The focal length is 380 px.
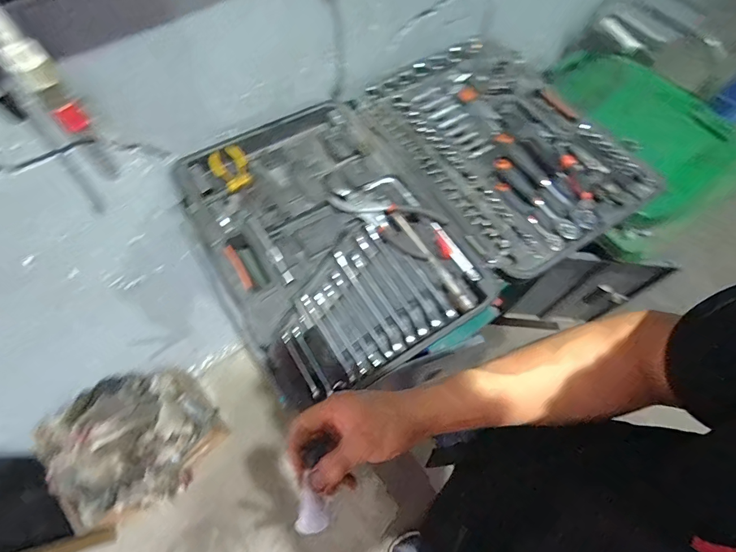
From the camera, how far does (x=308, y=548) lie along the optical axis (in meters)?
1.234

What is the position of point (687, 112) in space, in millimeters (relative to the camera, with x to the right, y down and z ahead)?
(803, -412, 967)

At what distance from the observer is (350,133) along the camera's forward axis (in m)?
0.733

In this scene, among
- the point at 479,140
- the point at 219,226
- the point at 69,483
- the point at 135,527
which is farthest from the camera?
the point at 135,527

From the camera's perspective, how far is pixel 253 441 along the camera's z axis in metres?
1.469

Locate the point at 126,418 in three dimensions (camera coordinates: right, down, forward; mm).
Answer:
(-677, 398, 1077)

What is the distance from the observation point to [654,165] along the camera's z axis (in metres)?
1.126

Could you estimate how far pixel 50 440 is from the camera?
1.045 meters

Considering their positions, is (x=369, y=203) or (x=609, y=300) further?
(x=609, y=300)

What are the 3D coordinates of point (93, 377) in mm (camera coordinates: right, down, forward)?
(-808, 299, 1132)

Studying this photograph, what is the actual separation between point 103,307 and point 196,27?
2.233 ft

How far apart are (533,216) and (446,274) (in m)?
0.193

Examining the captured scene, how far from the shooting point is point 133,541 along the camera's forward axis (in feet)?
4.063

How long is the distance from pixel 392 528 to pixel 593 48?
5.626ft

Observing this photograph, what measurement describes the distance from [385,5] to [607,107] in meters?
0.695

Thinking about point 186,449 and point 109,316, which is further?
point 186,449

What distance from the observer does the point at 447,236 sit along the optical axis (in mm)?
631

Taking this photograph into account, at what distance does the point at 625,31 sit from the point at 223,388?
6.150 feet

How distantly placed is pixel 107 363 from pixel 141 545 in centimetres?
61.6

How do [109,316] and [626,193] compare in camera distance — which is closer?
[626,193]

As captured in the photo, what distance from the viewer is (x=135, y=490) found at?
3.602 feet

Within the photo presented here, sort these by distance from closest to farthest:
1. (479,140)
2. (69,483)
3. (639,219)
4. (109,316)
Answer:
1. (479,140)
2. (639,219)
3. (109,316)
4. (69,483)

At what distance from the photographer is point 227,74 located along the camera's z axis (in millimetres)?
669
